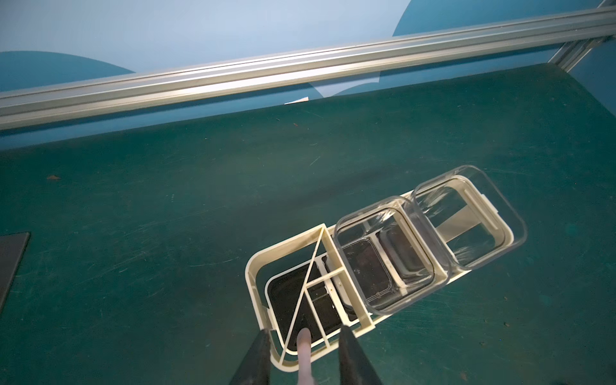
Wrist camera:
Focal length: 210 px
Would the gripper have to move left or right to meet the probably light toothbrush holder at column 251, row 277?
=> left
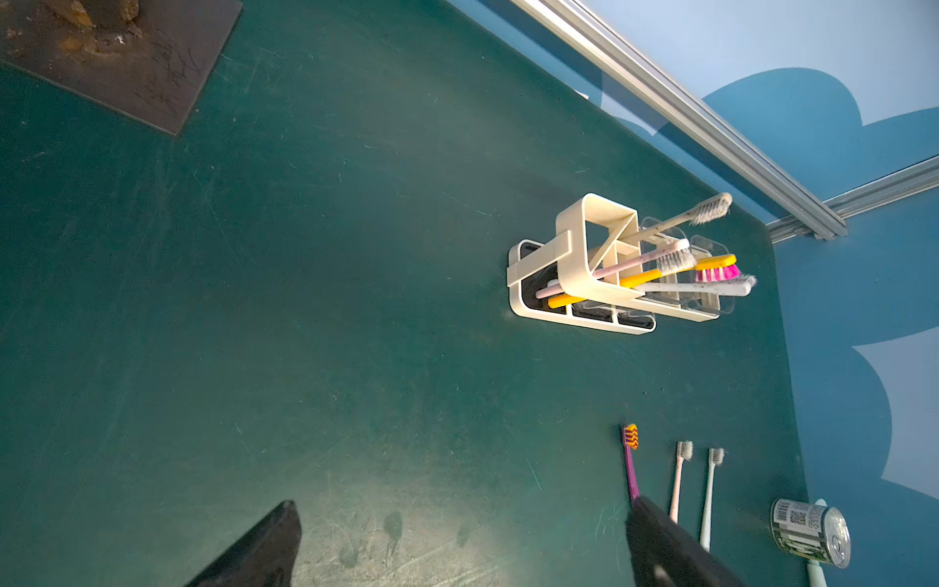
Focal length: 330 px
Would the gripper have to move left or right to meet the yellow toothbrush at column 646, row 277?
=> right
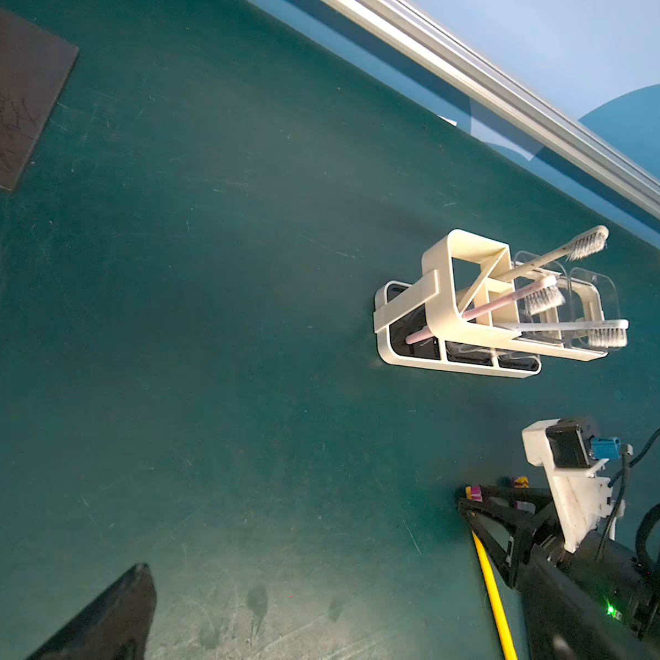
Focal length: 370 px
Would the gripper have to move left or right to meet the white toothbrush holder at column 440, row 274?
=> right
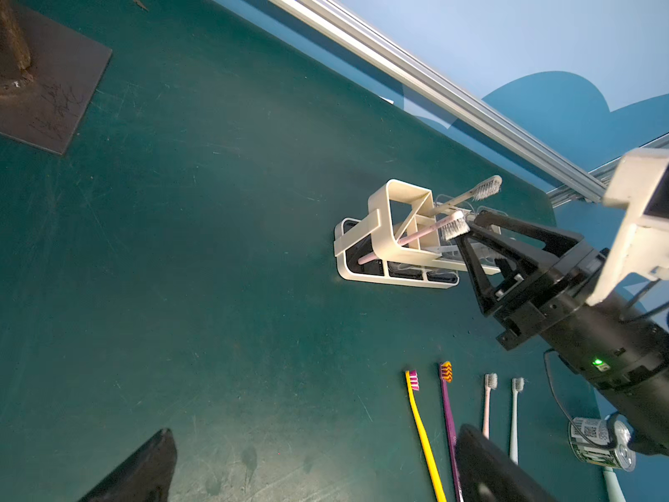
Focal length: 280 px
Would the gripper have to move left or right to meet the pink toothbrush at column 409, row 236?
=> right
